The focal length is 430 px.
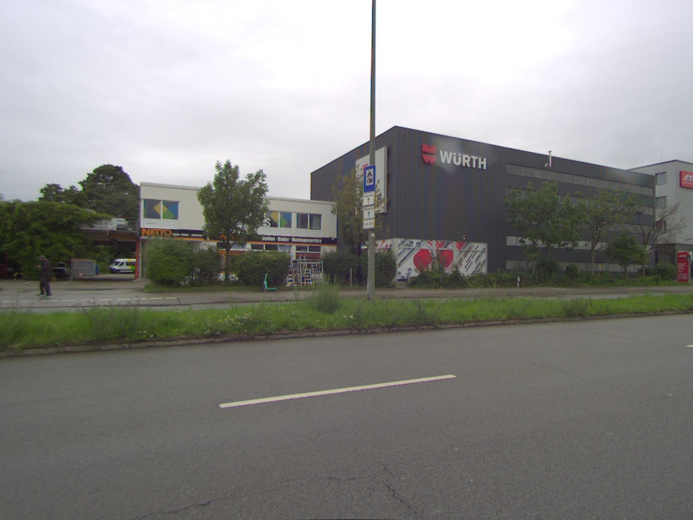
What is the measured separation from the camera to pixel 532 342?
758 centimetres

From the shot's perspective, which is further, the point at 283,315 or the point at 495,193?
the point at 495,193

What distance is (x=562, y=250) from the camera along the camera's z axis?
143ft

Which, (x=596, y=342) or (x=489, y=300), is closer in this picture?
(x=596, y=342)

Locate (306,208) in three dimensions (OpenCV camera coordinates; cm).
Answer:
(-405, -504, 4321)

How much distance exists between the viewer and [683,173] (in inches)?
2219

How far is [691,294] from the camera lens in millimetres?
15374

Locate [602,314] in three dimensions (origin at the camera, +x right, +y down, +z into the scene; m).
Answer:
(7.27, 1.49, 12.01)

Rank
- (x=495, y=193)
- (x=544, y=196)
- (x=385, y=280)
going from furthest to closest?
(x=495, y=193) > (x=544, y=196) > (x=385, y=280)

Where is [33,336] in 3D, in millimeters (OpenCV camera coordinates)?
(-4665, 1095, 6411)

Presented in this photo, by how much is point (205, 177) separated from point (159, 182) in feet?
39.9

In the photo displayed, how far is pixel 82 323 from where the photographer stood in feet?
22.3

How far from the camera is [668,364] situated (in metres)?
6.26

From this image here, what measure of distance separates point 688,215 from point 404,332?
218ft

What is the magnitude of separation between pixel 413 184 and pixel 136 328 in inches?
1205

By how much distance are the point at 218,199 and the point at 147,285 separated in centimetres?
590

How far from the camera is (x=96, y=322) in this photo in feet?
22.5

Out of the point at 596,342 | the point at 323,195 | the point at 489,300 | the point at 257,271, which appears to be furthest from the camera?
the point at 323,195

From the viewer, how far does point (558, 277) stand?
37.7 m

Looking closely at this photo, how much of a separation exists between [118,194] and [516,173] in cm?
7016

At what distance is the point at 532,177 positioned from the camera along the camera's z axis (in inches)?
1637

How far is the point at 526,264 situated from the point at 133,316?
40062 mm

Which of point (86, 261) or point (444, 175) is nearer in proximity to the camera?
point (444, 175)
